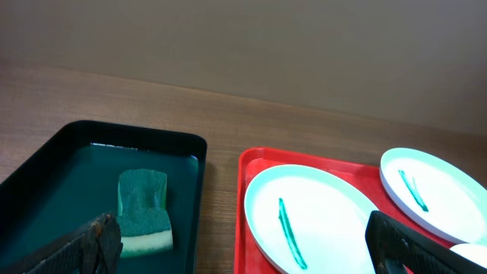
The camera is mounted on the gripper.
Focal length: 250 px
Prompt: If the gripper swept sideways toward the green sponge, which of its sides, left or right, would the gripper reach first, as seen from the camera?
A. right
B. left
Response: A

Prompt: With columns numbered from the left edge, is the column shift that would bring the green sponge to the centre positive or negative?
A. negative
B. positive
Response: B

